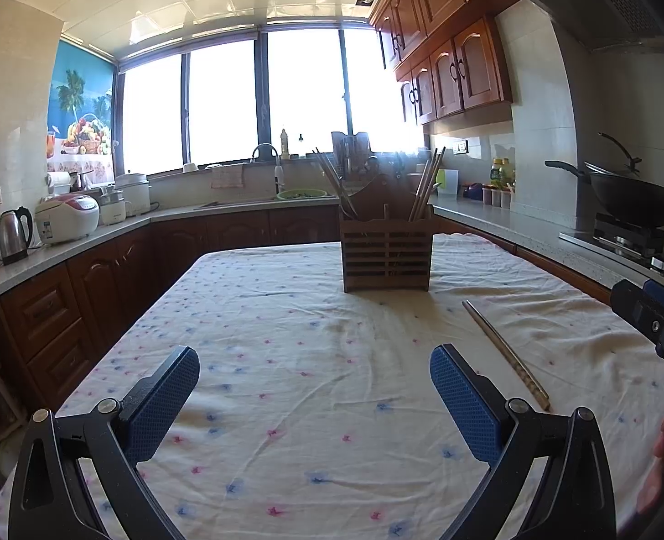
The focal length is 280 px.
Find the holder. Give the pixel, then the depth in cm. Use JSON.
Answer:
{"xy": [387, 254], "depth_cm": 43.0}

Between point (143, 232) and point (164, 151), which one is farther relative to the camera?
point (164, 151)

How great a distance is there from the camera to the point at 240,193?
187.1 centimetres

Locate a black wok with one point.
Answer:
(631, 198)

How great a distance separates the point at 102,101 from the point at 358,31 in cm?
222.0

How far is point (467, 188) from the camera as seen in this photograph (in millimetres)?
1482

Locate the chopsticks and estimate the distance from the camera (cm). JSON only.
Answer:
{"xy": [505, 354], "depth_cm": 26.1}

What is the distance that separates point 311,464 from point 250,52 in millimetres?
2530

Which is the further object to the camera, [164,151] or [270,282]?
[164,151]

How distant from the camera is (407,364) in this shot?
269 millimetres

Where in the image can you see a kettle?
[12, 235]

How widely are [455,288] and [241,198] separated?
1753 mm

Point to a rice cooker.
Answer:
(67, 217)

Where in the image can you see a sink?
(250,201)

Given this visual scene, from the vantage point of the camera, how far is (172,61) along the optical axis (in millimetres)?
1608

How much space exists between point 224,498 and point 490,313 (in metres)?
0.381

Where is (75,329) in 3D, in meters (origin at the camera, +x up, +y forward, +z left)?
(-0.233, 0.715, 0.959)

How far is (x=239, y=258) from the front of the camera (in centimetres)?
65.6

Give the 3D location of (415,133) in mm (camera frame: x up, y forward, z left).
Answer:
(1097, 2036, -697)

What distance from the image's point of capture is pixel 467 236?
76.4cm

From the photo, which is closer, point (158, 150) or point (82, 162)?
point (82, 162)

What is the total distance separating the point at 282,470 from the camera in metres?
0.157

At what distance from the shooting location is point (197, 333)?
0.328m
